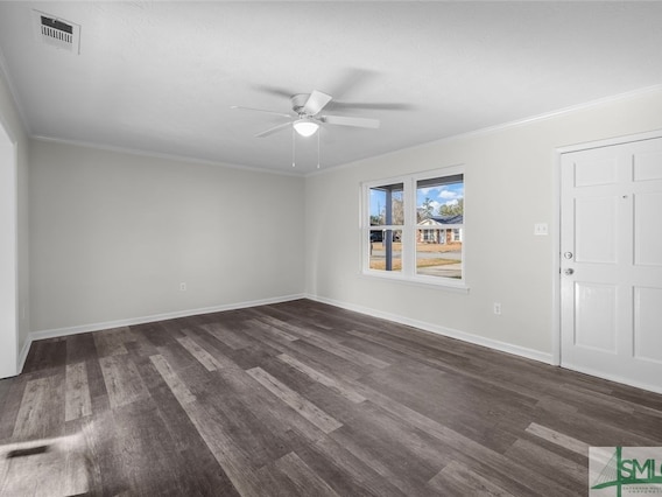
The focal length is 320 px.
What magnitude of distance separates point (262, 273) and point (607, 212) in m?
4.91

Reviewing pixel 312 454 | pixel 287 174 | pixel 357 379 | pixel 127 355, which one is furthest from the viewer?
pixel 287 174

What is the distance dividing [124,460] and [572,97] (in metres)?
4.28

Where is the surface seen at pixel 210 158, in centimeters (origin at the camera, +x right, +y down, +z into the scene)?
(-187, -140, 502)

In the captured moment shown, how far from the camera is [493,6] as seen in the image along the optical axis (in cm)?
169

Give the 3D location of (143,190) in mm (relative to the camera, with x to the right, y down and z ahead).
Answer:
(-2709, -835, 4693)

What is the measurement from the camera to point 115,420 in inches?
89.6

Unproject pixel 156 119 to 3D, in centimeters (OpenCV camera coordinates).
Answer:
(-182, -135, 339)

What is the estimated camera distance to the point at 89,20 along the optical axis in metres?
1.84

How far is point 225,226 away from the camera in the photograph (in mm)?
5449

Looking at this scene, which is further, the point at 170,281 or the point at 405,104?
the point at 170,281

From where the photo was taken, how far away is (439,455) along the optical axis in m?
1.87

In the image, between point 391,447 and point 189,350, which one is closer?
point 391,447

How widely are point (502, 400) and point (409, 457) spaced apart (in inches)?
42.6

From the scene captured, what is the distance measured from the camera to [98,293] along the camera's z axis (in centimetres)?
439

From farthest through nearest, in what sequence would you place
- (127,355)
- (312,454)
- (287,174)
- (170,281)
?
(287,174) → (170,281) → (127,355) → (312,454)

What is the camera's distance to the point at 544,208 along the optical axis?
322 cm

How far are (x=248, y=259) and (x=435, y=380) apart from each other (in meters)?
3.89

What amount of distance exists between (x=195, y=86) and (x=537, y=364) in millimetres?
4053

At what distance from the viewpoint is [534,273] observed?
3309 mm

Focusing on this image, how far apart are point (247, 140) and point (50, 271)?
297 cm

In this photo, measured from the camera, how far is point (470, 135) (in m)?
3.78

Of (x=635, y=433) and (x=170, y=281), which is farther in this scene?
(x=170, y=281)
